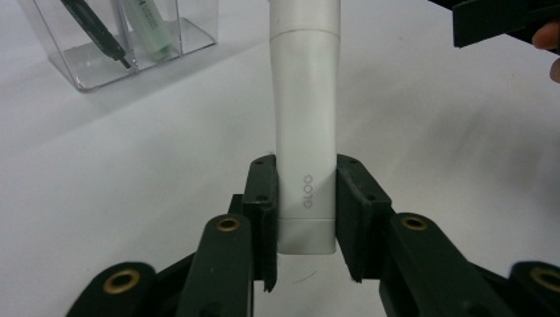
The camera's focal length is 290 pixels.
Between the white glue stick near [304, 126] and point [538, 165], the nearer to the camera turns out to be the white glue stick near [304, 126].
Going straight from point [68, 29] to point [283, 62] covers 0.167 metres.
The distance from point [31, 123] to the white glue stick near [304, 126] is 0.195 metres.
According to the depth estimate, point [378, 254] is 0.069 metres from the camera.
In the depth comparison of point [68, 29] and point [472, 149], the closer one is point [68, 29].
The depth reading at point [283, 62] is 0.077 metres.
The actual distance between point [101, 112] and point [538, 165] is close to 0.341 metres.
